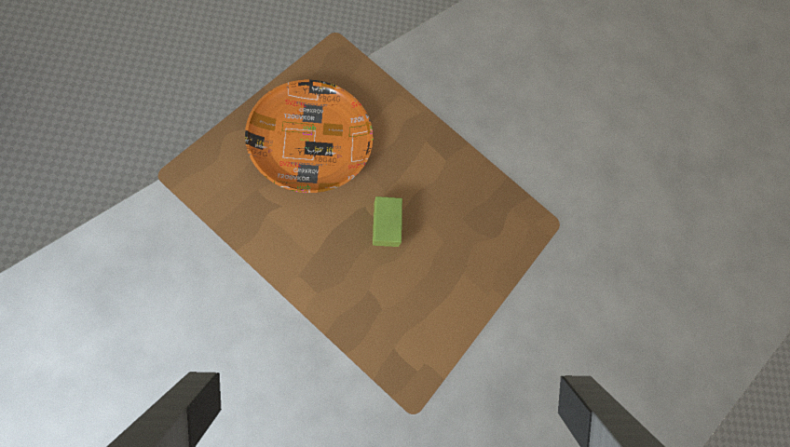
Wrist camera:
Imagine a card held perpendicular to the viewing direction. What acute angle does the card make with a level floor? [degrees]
18
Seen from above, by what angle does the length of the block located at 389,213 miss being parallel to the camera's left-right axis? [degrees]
89
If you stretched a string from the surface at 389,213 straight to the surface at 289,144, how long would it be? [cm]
14.4
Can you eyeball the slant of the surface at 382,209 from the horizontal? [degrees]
0
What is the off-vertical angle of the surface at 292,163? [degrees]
90
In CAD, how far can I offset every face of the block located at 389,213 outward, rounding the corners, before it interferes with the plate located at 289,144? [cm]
3.4
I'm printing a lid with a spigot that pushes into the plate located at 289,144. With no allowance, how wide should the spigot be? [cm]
13.6
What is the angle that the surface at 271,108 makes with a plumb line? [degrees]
61
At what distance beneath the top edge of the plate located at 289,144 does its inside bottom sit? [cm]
1.4
